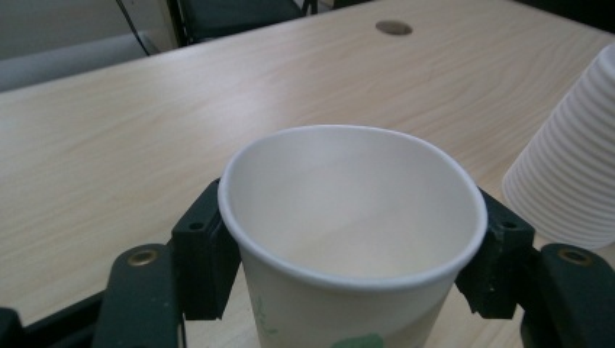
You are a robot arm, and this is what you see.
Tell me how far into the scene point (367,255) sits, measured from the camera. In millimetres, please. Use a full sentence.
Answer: In this image, the depth of point (367,255) is roughly 106 mm.
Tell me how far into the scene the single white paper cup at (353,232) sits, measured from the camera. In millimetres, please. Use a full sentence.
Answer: In this image, the depth of the single white paper cup at (353,232) is roughly 104 mm.
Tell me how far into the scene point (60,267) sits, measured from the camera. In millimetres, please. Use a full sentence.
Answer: In this image, the depth of point (60,267) is roughly 174 mm.
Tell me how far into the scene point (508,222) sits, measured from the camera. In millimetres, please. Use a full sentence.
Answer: In this image, the depth of point (508,222) is roughly 70 mm.
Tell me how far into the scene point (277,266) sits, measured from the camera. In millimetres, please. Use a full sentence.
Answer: In this image, the depth of point (277,266) is roughly 58 mm.
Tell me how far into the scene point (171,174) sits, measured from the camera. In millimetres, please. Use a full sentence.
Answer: In this image, the depth of point (171,174) is roughly 224 mm.
